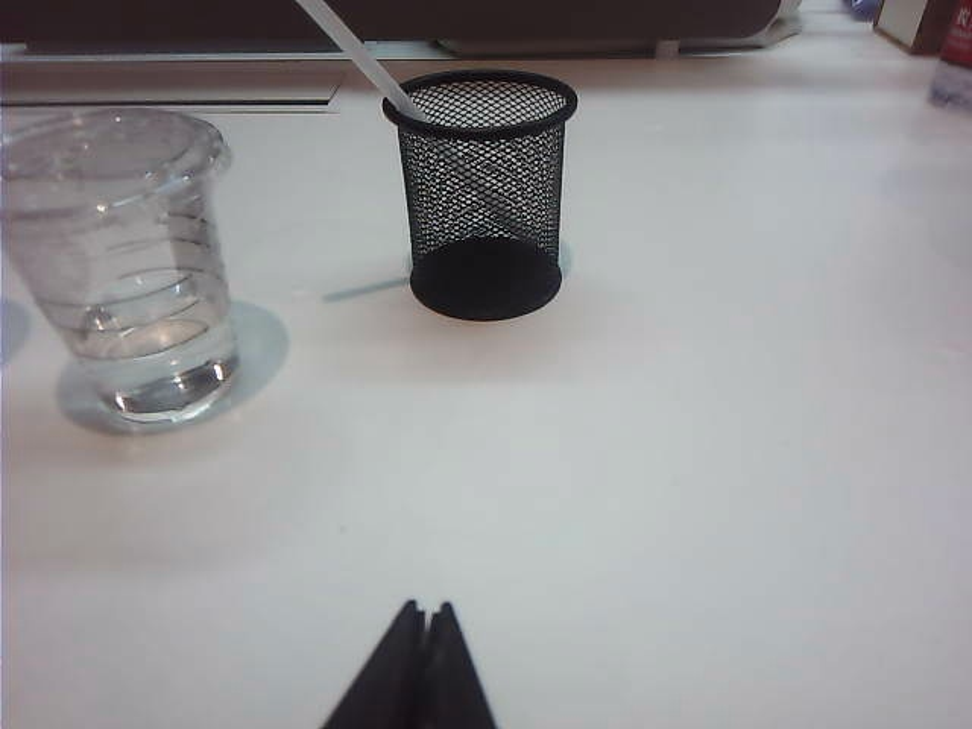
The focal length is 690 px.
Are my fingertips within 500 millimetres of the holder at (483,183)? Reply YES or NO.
YES
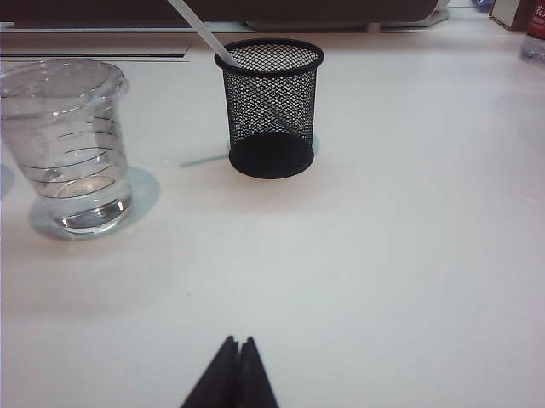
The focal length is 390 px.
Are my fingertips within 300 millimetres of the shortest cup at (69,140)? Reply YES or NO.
YES
